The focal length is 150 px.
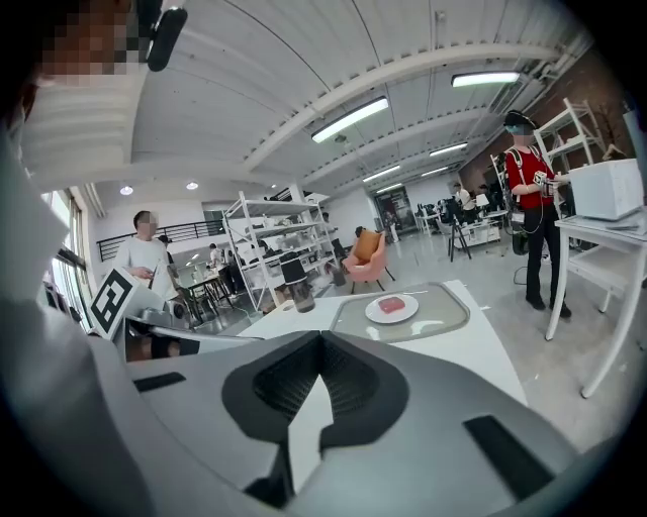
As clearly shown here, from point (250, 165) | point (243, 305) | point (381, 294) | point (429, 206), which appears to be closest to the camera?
point (381, 294)

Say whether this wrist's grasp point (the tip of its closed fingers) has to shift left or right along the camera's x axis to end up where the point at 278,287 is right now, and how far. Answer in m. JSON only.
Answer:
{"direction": "left", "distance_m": 0.667}

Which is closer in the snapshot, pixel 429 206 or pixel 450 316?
pixel 450 316

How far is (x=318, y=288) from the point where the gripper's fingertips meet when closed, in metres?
2.734

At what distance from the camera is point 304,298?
60.7 cm

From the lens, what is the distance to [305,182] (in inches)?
160.35

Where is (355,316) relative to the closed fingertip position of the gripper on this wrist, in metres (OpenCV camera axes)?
(0.113, 0.136, 0.350)

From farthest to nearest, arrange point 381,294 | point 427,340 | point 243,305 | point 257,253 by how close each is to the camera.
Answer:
point 243,305
point 257,253
point 381,294
point 427,340

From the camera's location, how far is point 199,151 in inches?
68.15

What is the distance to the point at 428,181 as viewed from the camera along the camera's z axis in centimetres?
433.4

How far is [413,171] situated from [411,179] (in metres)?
0.291

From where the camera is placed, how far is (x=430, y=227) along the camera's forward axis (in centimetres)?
488.0

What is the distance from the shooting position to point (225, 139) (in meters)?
1.778

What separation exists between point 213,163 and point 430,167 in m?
6.165

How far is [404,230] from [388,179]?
1.923 meters

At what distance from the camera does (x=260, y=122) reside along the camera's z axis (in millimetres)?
1719

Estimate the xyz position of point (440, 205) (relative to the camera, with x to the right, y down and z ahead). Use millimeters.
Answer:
(4027, -1739, 4287)

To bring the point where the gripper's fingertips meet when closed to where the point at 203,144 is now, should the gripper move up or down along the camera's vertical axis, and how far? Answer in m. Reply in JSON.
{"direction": "up", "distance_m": 1.740}

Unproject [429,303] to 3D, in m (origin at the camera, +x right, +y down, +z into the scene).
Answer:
(0.307, 0.134, 0.374)

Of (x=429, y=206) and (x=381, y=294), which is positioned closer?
(x=381, y=294)

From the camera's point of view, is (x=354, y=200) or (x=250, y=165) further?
(x=354, y=200)

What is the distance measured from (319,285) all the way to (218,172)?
2849 mm

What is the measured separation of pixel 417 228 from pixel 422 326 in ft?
18.693

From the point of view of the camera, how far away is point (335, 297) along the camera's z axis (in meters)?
0.674

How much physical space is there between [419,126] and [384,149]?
1.224 m

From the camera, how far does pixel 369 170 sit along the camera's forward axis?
4.663 m

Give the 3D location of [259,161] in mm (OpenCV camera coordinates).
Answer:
(-1110, -1705, 2354)
